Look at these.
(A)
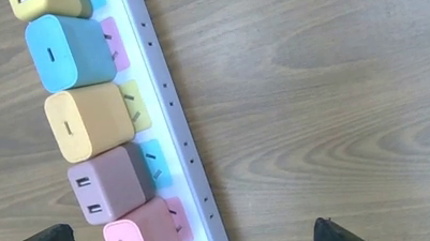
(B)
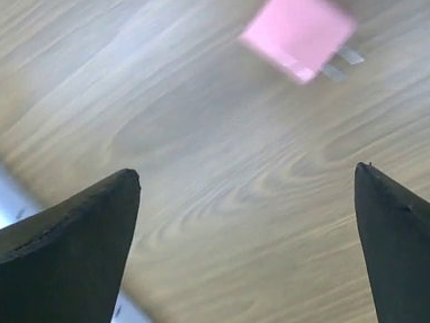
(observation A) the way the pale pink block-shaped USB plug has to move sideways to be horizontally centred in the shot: right.
